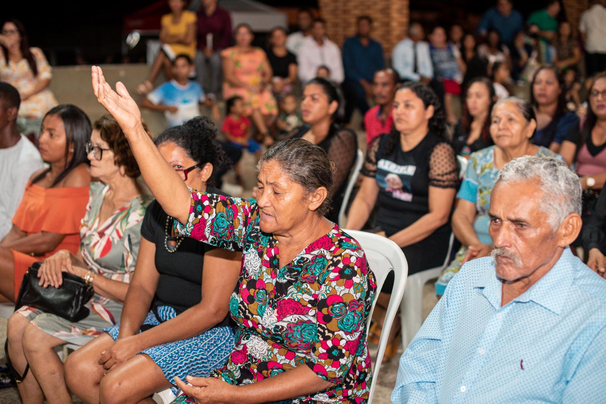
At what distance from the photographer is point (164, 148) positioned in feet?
7.66

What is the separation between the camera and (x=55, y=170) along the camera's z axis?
3215 millimetres

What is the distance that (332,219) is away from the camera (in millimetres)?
3482

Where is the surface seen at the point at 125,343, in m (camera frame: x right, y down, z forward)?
(-0.62, 0.49, 2.17)

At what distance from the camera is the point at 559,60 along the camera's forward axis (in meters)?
9.34

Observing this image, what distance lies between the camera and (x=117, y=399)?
1998mm

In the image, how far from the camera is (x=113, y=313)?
8.73 feet

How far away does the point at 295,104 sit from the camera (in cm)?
757

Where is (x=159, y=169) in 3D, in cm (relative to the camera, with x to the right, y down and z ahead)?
(-40, -9, 173)

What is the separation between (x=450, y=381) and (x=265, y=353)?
0.57m

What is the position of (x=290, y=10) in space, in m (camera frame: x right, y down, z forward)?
(-0.29, -4.56, 14.83)

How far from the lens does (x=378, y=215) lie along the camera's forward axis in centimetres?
340

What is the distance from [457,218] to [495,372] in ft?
5.25

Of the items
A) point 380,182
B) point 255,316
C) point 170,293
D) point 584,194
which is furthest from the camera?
point 380,182

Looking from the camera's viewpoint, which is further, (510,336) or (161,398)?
(161,398)

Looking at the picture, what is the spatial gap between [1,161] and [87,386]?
6.12ft

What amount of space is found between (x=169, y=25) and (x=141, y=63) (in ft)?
8.32

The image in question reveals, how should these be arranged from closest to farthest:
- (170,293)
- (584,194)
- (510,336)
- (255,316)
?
(510,336)
(255,316)
(170,293)
(584,194)

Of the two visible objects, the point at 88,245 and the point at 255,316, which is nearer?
the point at 255,316

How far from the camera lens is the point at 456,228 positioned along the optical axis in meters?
3.06

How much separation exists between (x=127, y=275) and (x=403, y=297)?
131 centimetres

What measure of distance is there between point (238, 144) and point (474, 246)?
162 inches

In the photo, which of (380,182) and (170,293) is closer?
(170,293)
